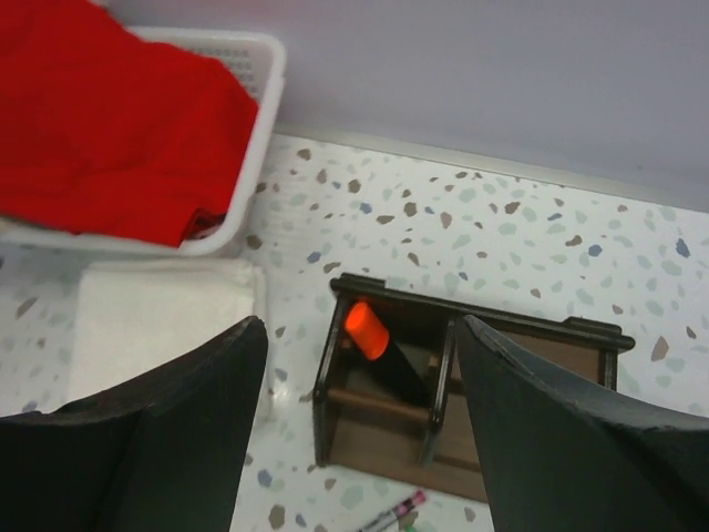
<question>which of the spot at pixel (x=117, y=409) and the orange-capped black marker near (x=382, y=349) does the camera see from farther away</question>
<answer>the orange-capped black marker near (x=382, y=349)</answer>
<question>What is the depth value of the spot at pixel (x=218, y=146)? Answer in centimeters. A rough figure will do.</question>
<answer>around 44 centimeters</answer>
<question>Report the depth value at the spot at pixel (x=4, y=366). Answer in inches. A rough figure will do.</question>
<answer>around 17 inches</answer>
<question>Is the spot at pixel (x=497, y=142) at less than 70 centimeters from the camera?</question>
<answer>yes</answer>
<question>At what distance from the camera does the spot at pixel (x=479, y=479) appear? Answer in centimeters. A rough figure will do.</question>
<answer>around 33 centimeters</answer>
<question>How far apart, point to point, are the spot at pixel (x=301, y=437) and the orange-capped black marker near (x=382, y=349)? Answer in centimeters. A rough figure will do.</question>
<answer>around 15 centimeters</answer>
